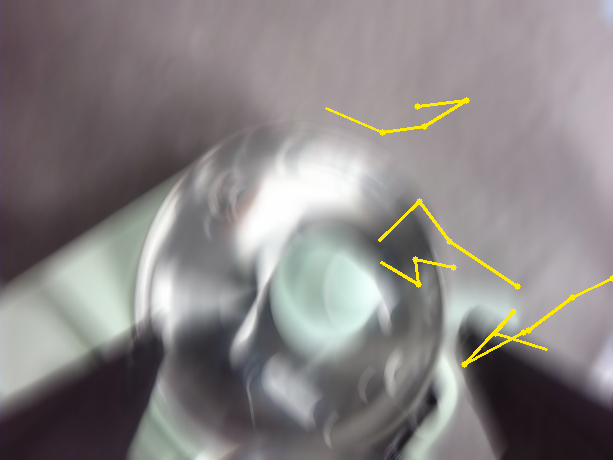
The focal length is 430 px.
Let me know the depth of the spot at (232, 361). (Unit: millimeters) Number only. 192
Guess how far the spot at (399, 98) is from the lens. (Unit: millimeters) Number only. 436
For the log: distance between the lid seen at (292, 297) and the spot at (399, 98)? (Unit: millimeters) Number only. 315
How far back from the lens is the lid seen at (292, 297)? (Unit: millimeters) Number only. 183
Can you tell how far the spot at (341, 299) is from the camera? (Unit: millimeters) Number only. 168
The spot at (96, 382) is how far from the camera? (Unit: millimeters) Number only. 91
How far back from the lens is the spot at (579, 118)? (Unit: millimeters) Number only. 538
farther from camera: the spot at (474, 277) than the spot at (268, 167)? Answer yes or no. yes
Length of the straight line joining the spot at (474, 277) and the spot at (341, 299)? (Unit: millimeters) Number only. 304
